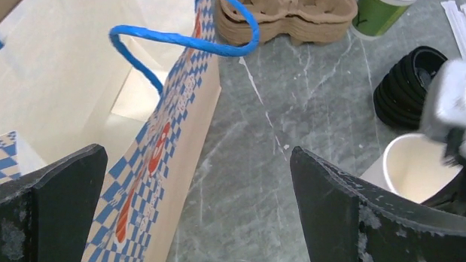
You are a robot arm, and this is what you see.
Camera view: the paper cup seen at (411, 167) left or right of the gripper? right
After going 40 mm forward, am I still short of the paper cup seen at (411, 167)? yep
